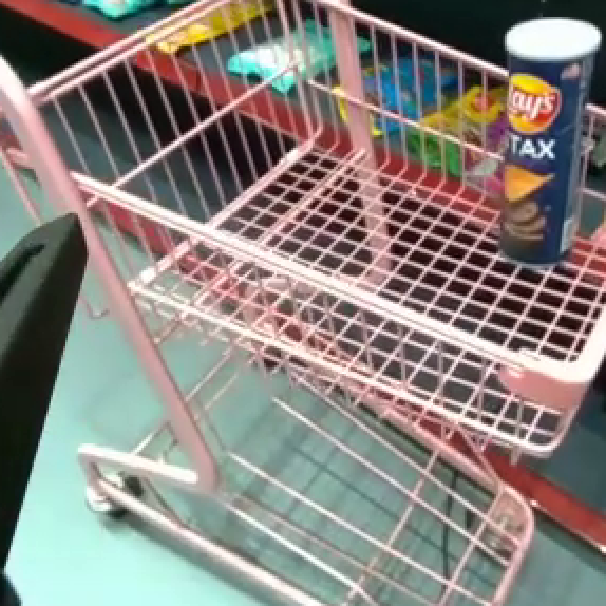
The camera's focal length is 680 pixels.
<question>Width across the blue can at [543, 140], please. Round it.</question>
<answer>2 in.</answer>
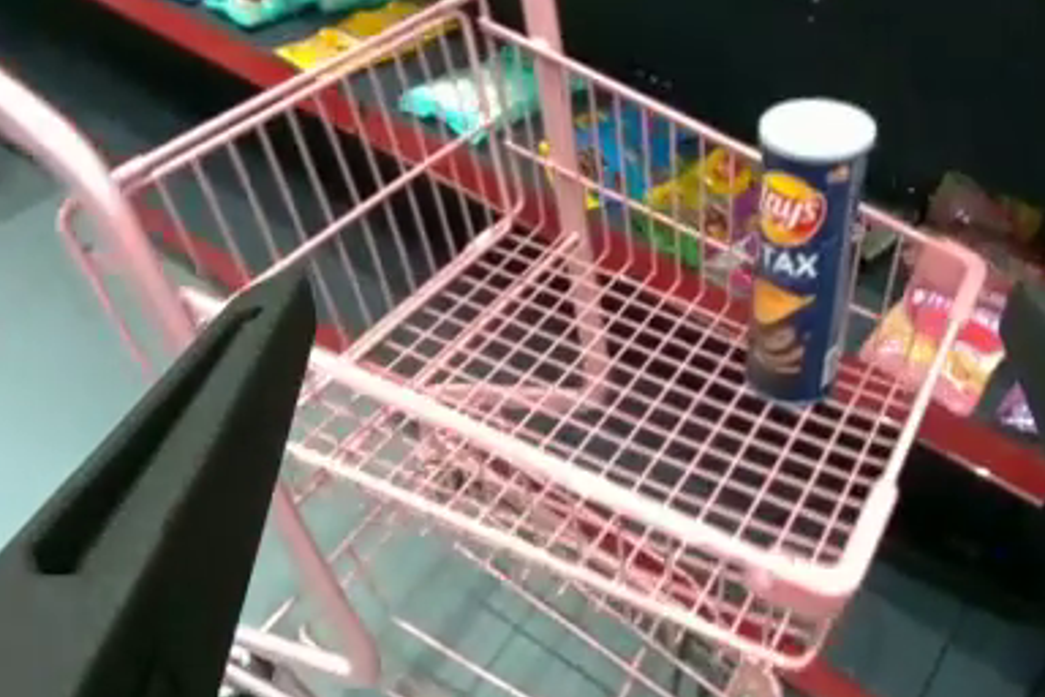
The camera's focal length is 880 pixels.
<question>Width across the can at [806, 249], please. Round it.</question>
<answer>2 in.</answer>
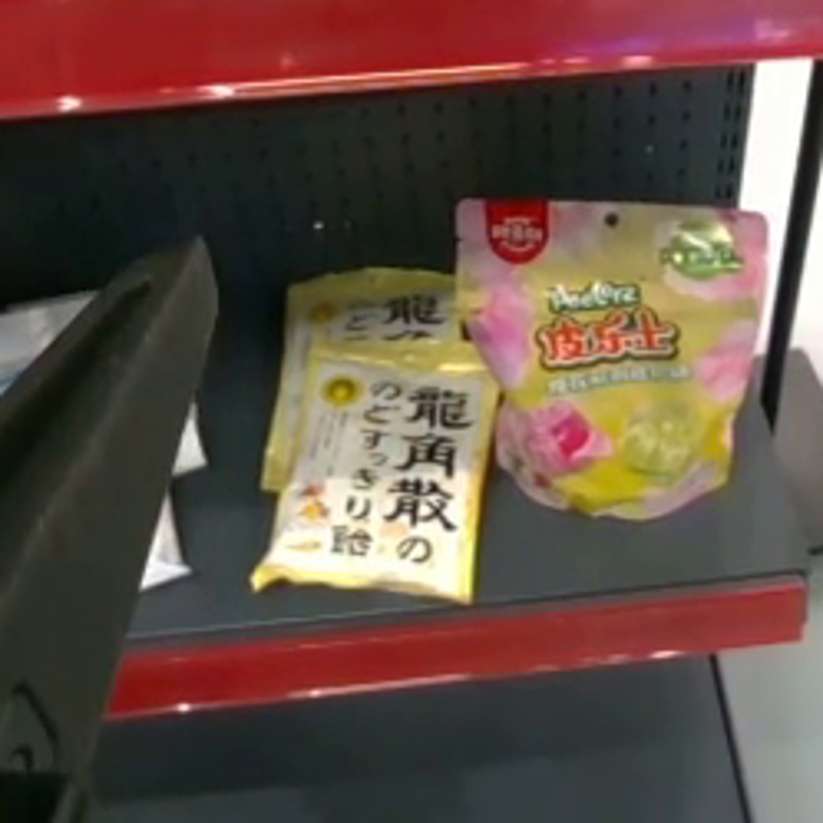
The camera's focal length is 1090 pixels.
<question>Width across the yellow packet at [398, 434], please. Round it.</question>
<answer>5 in.</answer>
